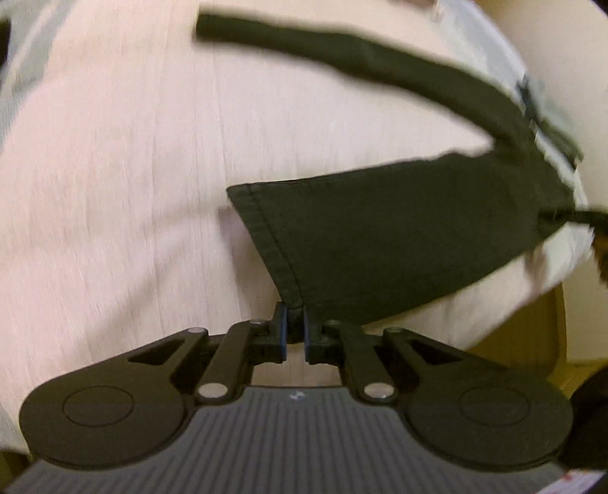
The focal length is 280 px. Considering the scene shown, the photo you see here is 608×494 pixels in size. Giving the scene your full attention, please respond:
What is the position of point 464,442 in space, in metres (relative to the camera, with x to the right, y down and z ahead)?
(0.033, 0.039, 0.041)

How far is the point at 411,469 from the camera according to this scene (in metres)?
0.04

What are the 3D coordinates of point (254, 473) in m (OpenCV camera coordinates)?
(-0.009, 0.040, 0.039)

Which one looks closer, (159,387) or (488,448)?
(488,448)

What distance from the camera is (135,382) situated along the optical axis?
5.9cm

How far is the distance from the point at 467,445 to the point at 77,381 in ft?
0.32

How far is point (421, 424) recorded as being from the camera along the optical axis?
0.162 feet

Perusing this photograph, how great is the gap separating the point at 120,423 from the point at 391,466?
0.188 ft

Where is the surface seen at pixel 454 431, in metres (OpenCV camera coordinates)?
(0.032, 0.038, 0.045)

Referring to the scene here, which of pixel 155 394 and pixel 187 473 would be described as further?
pixel 155 394

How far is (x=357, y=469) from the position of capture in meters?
0.04

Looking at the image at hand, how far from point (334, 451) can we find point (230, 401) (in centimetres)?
2.9

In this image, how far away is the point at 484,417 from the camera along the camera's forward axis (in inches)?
1.84

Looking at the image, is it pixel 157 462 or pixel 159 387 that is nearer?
pixel 157 462

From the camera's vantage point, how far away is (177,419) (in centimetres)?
5.0

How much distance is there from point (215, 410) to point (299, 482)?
0.03 meters

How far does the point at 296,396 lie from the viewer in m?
0.06

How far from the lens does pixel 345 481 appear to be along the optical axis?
0.04 metres

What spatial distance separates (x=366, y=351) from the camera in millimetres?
85

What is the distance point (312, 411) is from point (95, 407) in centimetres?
5.4
